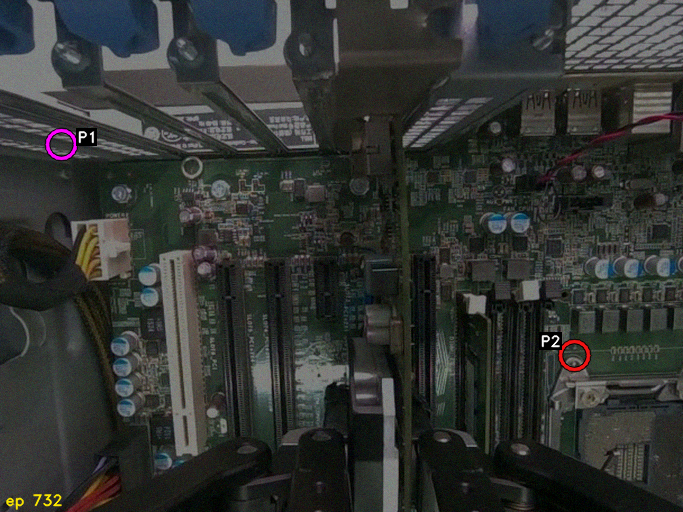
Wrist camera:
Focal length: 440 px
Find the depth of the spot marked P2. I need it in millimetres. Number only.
193
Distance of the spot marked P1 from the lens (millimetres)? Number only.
134
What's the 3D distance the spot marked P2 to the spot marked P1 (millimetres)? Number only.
213
